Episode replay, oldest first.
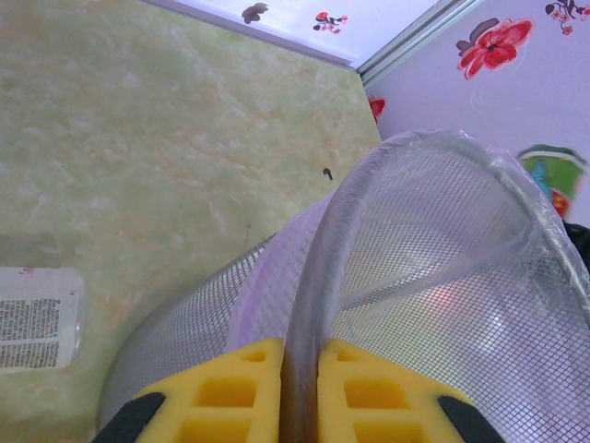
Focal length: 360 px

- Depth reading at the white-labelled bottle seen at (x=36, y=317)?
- 22.3 centimeters
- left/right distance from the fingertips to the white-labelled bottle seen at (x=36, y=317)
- 16.4 centimeters to the left
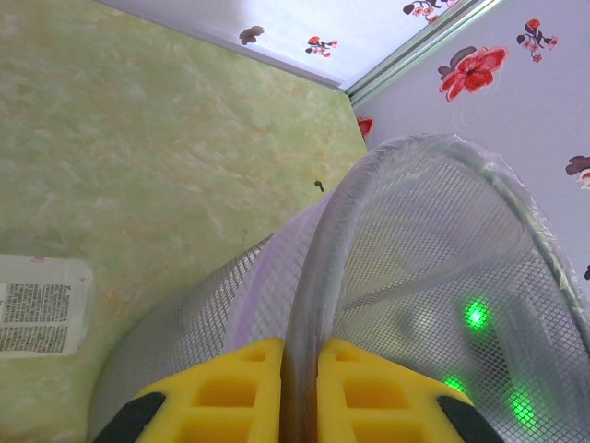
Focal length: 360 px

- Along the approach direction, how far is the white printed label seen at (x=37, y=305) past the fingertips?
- 10.1 centimeters
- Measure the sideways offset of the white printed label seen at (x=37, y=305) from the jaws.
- 16.7 centimeters to the left
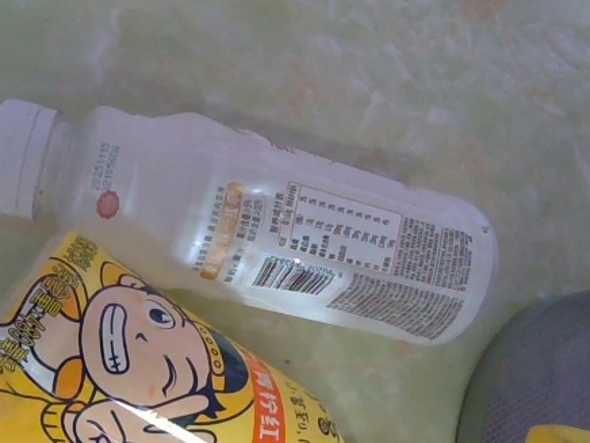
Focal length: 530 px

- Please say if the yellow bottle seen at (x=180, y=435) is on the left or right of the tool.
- left
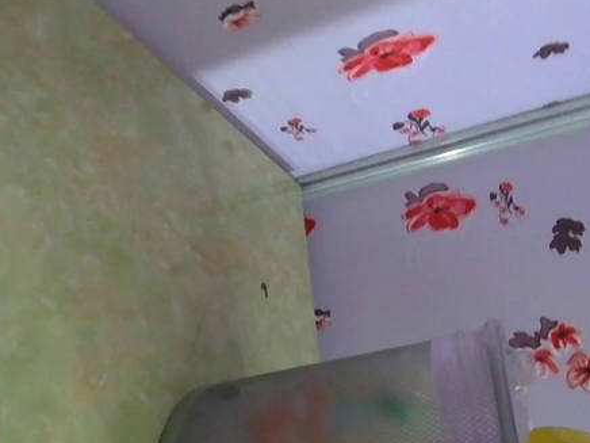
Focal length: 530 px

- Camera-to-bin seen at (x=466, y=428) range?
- 26.5 centimeters
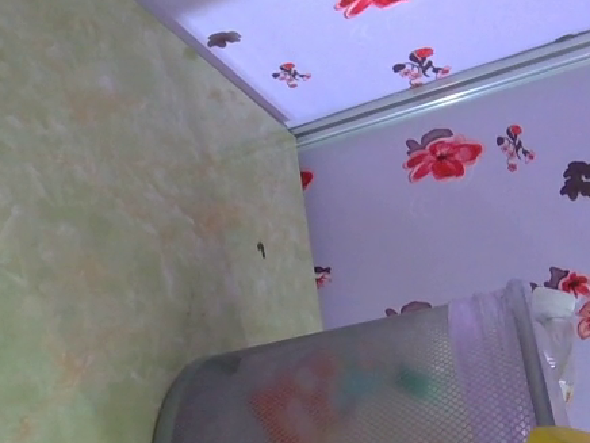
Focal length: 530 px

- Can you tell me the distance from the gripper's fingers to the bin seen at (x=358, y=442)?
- 25.1 centimeters
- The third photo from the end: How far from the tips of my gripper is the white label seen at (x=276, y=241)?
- 9.9 centimeters
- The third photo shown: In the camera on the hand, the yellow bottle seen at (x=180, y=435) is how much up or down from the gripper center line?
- 4.9 centimeters down
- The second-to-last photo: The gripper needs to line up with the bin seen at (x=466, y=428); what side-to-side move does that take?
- 10.5 centimeters to the right
